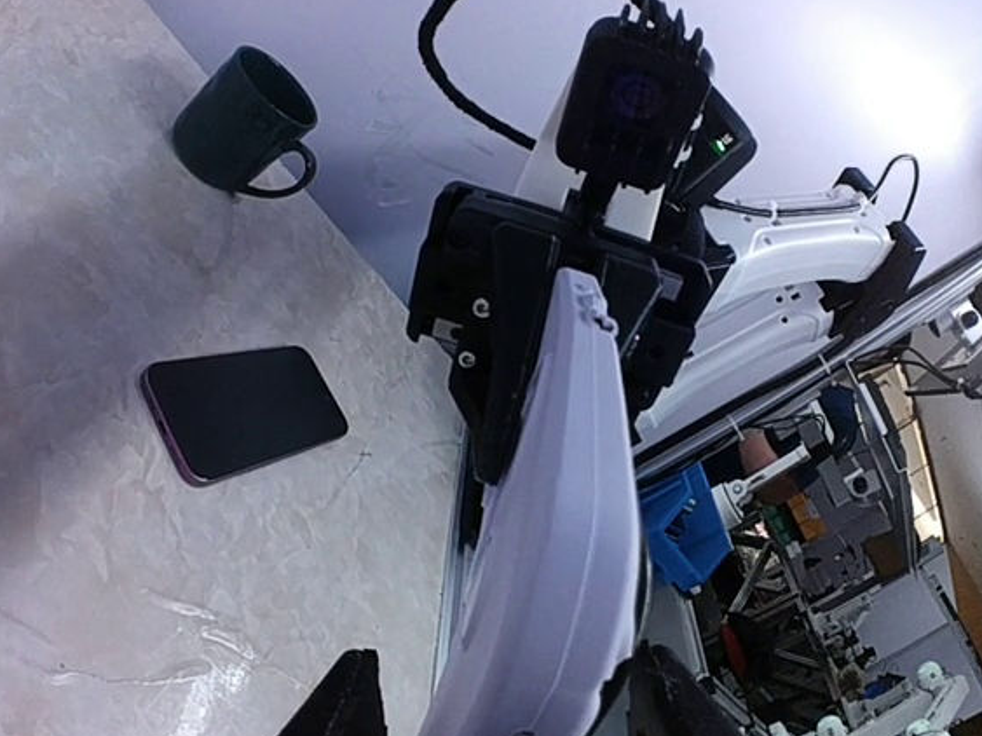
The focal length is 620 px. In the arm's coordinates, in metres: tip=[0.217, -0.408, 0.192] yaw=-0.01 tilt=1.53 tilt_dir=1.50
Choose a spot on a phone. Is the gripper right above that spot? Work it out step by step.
Phone: at (239, 412)
Spot straight below the gripper: below the picture
Gap right in the picture ≈ -0.016 m
Gap up in the picture ≈ 0.219 m
Picture right, in the arm's axes = (cos(yaw), sin(yaw)) = (cos(-0.01), sin(-0.01)) = (1.000, -0.010)
Picture up, in the arm's axes = (-sin(yaw), cos(yaw)) = (0.010, 1.000)
Move = gap right × picture right + gap up × picture up = -0.016 × (1.000, -0.010) + 0.219 × (0.010, 1.000) = (-0.014, 0.219) m
New position = tip + move = (0.217, -0.408) + (-0.014, 0.219) = (0.203, -0.189) m
Distance to move = √((-0.014)² + 0.219²) = 0.219 m
Lined up (within 0.02 m)? 0.219 ≥ 0.02, so no
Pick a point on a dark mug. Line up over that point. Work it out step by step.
Dark mug: at (250, 115)
Spot straight below the gripper: below the picture
Gap right in the picture ≈ -0.150 m
Gap up in the picture ≈ 0.377 m
Picture right, in the arm's axes = (cos(yaw), sin(yaw)) = (cos(-0.01), sin(-0.01)) = (1.000, -0.010)
Picture up, in the arm's axes = (-sin(yaw), cos(yaw)) = (0.010, 1.000)
Move = gap right × picture right + gap up × picture up = -0.150 × (1.000, -0.010) + 0.377 × (0.010, 1.000) = (-0.146, 0.379) m
New position = tip + move = (0.217, -0.408) + (-0.146, 0.379) = (0.071, -0.029) m
Distance to move = √((-0.146)² + 0.379²) = 0.406 m
Already lined up (within 0.02 m)? 0.406 ≥ 0.02, so no
